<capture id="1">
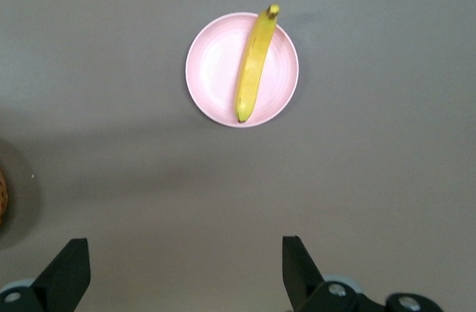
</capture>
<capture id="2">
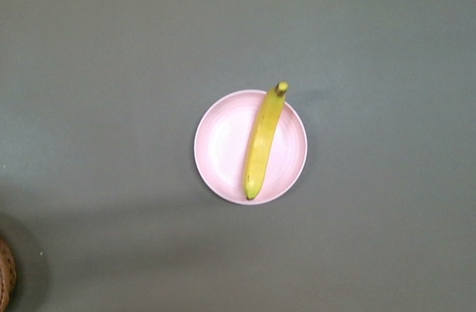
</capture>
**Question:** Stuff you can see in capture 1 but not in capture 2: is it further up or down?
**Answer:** Down.

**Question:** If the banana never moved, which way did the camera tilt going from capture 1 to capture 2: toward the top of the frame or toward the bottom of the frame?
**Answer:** Toward the top of the frame.

